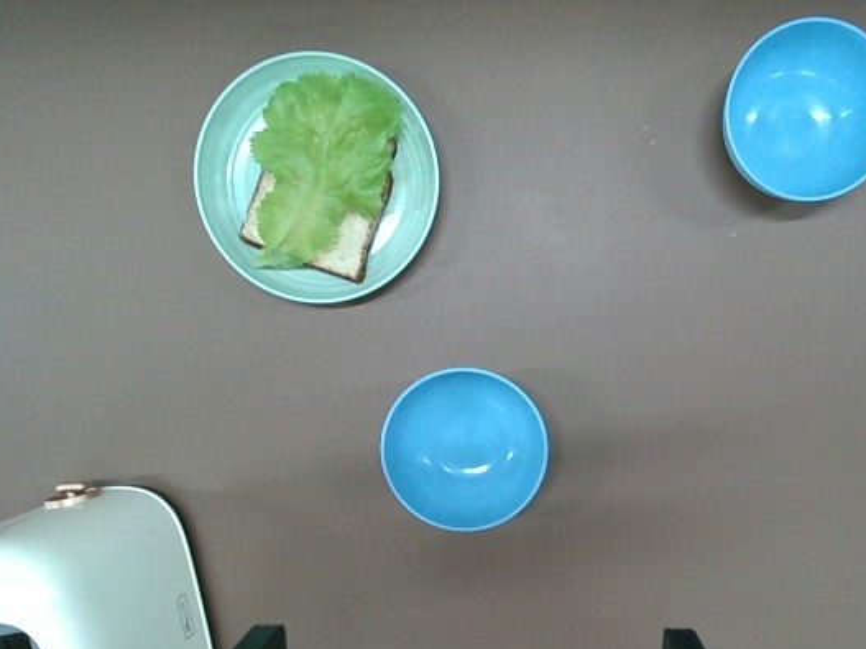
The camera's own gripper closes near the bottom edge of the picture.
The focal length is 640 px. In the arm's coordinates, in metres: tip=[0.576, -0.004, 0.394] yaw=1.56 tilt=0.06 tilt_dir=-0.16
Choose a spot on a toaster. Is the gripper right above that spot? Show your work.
Toaster: pixel (97, 631)
Going straight down, the gripper lands at: (510, 408)
Error right in the picture: about -0.287 m
Error up in the picture: about -0.132 m
Picture right, in the arm's axes = (cos(yaw), sin(yaw)) = (cos(1.56), sin(1.56)) = (0.011, 1.000)
Picture up, in the arm's axes = (-sin(yaw), cos(yaw)) = (-1.000, 0.011)
Move = error right * picture right + error up * picture up = -0.287 * (0.011, 1.000) + (-0.132) * (-1.000, 0.011) = (0.129, -0.288) m
Goal = tip + move = (0.576, -0.004) + (0.129, -0.288) = (0.705, -0.292) m
Length of the move = sqrt(0.129^2 + (-0.288)^2) = 0.316 m
Lined up (within 0.02 m)? 0.316 >= 0.02, so no
